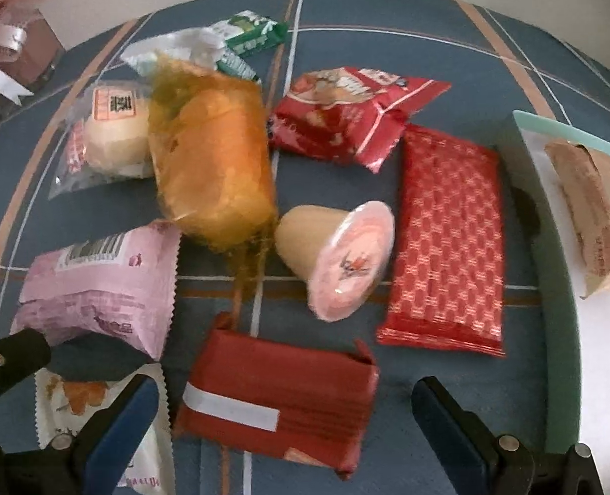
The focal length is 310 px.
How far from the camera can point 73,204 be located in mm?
162

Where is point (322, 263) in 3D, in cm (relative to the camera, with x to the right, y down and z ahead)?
(0.5, 0.5, 9.5)

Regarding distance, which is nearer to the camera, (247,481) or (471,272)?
(247,481)

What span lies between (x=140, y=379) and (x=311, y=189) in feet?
0.373

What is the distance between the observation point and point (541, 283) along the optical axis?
119 millimetres

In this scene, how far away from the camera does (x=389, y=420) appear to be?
0.351 feet

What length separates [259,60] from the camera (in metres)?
0.200

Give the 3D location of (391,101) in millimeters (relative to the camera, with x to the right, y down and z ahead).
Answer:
(38, -65, 121)

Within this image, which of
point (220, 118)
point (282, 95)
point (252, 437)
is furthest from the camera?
point (282, 95)

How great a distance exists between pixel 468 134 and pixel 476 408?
0.500 ft

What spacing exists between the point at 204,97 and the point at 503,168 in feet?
0.535

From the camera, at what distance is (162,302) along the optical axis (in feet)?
0.370

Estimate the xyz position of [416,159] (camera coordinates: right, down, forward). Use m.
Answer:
(0.057, -0.046, 0.145)

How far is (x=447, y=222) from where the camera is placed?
129mm

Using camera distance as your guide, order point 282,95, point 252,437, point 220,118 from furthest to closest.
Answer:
point 282,95
point 220,118
point 252,437

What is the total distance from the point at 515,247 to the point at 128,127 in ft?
0.691

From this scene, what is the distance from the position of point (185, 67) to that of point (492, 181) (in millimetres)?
161

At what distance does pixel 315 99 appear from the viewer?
0.463ft

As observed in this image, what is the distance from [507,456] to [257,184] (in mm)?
118

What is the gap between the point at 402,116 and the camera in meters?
0.120

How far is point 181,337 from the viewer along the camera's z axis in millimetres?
125

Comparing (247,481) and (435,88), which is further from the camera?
(435,88)

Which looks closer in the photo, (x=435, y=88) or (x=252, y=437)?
(x=252, y=437)
